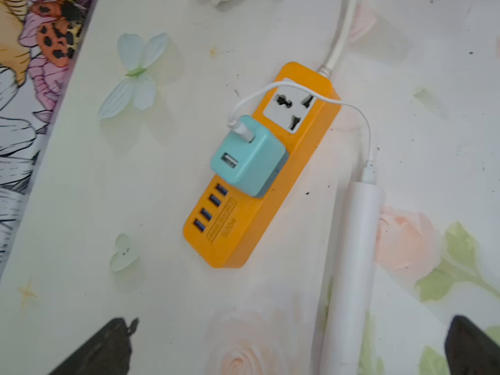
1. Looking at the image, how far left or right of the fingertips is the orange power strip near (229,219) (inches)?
left by 1.9in
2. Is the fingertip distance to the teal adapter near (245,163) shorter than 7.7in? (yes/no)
yes
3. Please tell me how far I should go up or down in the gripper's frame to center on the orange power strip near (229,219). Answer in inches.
down by 2.6in
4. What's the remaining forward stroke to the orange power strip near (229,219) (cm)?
about 13.9cm
